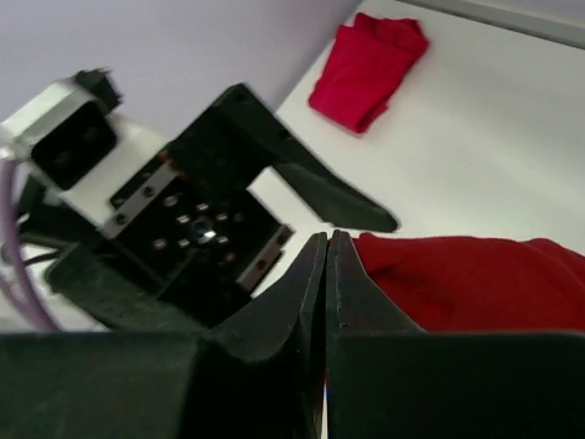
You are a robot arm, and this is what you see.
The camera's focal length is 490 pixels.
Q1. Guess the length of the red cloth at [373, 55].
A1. 194 millimeters.

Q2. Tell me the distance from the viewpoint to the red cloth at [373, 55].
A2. 762 millimeters.

